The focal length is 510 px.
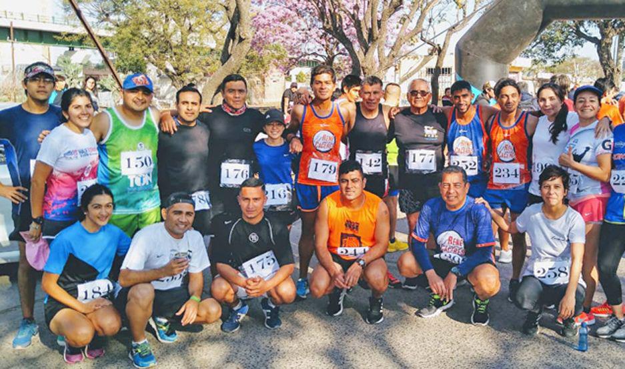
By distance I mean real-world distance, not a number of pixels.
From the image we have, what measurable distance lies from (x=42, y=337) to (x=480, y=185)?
3908mm

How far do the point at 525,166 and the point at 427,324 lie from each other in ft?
5.63

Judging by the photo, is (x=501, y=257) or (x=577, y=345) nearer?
(x=577, y=345)

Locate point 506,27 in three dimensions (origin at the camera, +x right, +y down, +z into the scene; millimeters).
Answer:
(3253, -2627, 8562)

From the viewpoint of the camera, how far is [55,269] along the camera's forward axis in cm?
338

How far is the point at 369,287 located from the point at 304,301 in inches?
27.2

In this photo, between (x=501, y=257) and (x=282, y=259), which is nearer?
(x=282, y=259)

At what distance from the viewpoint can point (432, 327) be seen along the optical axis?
3951 mm

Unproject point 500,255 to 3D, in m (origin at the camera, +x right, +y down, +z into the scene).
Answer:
(2.07, 0.78, 5.61)

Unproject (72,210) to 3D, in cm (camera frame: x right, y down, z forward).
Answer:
(-176, 19, 374)

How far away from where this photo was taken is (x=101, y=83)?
3111 cm

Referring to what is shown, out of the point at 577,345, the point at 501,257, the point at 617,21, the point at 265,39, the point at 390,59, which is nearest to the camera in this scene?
the point at 577,345

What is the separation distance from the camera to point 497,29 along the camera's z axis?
866 cm

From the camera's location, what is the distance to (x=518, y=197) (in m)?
4.63

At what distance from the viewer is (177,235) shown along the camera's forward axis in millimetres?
3736

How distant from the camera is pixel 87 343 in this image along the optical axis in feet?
11.1

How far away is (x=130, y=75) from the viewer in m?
3.93

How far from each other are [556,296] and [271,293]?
2114 millimetres

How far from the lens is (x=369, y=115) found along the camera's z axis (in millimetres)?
4848

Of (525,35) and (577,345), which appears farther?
(525,35)

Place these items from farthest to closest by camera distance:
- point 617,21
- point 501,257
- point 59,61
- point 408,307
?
point 59,61 → point 617,21 → point 501,257 → point 408,307

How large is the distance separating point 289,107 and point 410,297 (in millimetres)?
7294

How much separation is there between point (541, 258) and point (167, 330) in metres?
2.83
